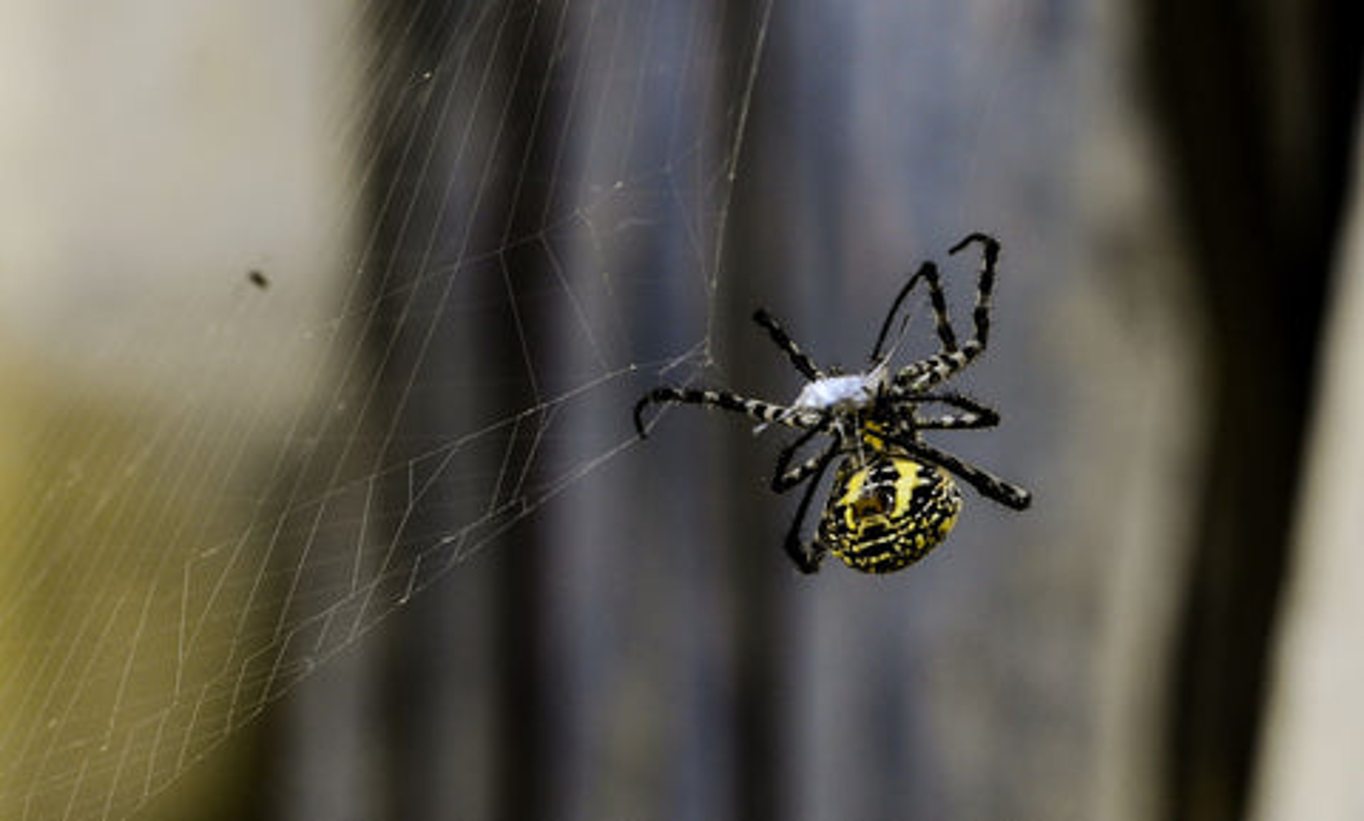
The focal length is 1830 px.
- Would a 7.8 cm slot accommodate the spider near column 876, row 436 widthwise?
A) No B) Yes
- B) Yes
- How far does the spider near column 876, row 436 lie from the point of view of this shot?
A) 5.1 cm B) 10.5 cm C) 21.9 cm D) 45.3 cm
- C) 21.9 cm
